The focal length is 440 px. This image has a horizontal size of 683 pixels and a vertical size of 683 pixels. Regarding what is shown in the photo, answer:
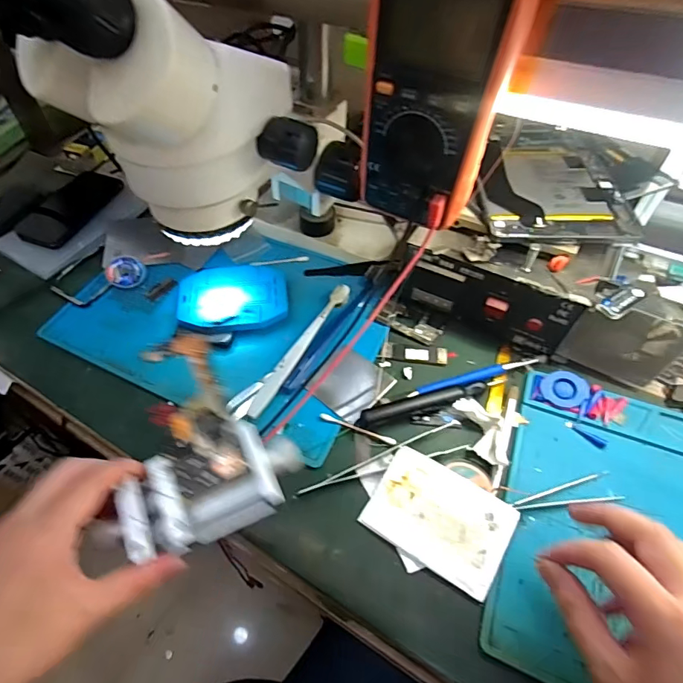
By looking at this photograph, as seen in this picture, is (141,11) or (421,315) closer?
(141,11)

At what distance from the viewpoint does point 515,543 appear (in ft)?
1.16

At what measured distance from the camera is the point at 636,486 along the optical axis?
39.1cm

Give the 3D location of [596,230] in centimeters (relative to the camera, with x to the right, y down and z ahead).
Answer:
(22.2, -9.8, 42.1)

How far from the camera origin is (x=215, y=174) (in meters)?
0.29

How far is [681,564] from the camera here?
268 millimetres

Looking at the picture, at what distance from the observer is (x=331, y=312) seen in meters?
0.48

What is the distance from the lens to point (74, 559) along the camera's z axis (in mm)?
235

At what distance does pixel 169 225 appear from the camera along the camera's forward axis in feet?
1.12

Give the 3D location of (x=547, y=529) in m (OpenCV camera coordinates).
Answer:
(0.158, 0.147, 0.363)

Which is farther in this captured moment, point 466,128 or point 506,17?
point 466,128

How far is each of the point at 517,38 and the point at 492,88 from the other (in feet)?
0.09

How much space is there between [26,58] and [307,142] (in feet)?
0.58

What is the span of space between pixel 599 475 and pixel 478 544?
0.12m

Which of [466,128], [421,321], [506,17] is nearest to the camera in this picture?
[506,17]

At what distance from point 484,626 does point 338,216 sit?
44.7 cm

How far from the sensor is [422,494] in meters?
0.36

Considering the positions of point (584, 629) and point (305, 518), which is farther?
point (305, 518)

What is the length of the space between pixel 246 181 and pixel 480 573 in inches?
13.24

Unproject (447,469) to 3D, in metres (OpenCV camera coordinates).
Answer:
(0.085, 0.106, 0.375)

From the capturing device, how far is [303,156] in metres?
0.31

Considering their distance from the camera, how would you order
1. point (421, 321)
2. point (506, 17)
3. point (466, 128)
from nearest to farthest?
1. point (506, 17)
2. point (466, 128)
3. point (421, 321)

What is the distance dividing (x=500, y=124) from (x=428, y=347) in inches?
10.70
